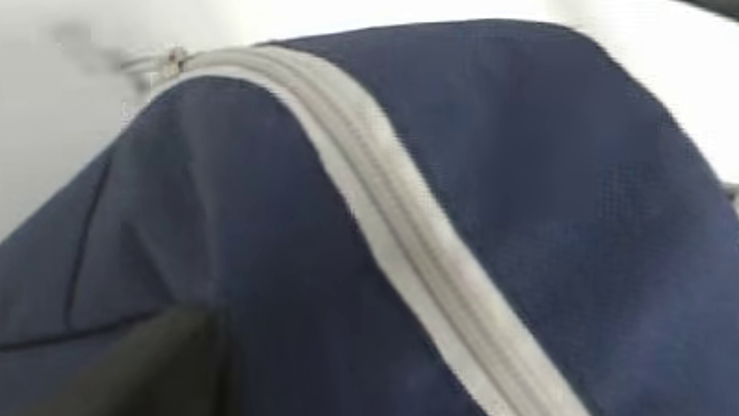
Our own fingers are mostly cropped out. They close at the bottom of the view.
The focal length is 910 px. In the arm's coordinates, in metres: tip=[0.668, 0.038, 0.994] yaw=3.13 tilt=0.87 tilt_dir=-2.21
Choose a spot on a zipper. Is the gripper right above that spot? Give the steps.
Zipper: pixel (470, 322)
Going straight down, the gripper lands at: (494, 401)
Error right in the image ~ -0.005 m
Error up in the image ~ 0.010 m
Image right, in the arm's axes = (cos(yaw), sin(yaw)) = (cos(3.13), sin(3.13)) = (-1.000, 0.012)
Image up, in the arm's axes = (-sin(yaw), cos(yaw)) = (-0.012, -1.000)
Move = error right * image right + error up * image up = -0.005 * (-1.000, 0.012) + 0.010 * (-0.012, -1.000) = (0.005, -0.010) m
Goal = tip + move = (0.668, 0.038) + (0.005, -0.010) = (0.673, 0.028) m
Distance to move = sqrt(0.005**2 + (-0.010)**2) = 0.011 m
Lined up (within 0.02 m)? 0.011 < 0.02, so yes
